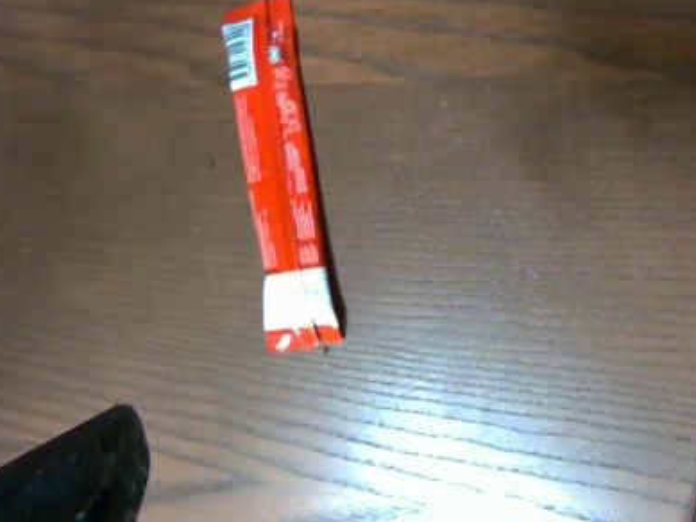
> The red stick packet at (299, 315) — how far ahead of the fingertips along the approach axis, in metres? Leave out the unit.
0.146
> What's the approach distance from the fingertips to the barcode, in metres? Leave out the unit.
0.203
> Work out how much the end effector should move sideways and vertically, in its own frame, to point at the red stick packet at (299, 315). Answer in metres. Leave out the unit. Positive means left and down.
[0.057, 0.064]
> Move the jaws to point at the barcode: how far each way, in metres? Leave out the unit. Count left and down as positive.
[0.087, -0.050]
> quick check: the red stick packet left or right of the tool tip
left
